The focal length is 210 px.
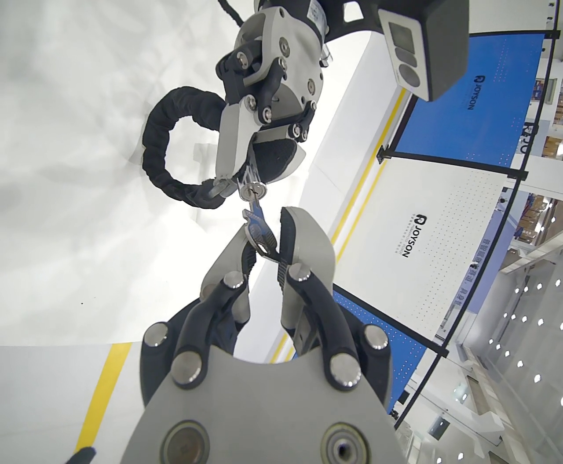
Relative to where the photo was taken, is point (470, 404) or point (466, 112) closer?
point (466, 112)

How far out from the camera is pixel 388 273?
191.7 cm

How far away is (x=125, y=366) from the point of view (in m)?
1.15

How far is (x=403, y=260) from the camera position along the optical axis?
1.85 m

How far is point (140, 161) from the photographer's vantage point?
333mm

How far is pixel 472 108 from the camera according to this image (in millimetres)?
1611

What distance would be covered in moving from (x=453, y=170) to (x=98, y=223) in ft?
7.70

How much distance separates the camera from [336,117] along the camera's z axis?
1.50m

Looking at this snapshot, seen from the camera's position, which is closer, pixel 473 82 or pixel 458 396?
pixel 473 82

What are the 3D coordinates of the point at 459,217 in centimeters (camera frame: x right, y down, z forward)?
(152.6, -3.7, 163.6)

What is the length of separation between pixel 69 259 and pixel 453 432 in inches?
258.31

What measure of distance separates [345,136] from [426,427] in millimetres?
6067

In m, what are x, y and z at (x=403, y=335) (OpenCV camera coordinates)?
(1.135, 0.988, 1.756)

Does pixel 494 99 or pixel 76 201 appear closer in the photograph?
pixel 76 201

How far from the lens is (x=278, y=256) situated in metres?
0.11

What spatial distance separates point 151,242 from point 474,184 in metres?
2.26

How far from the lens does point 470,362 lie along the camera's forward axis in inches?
143.86
